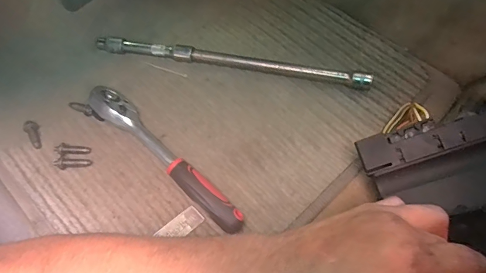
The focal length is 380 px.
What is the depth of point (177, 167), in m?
0.415
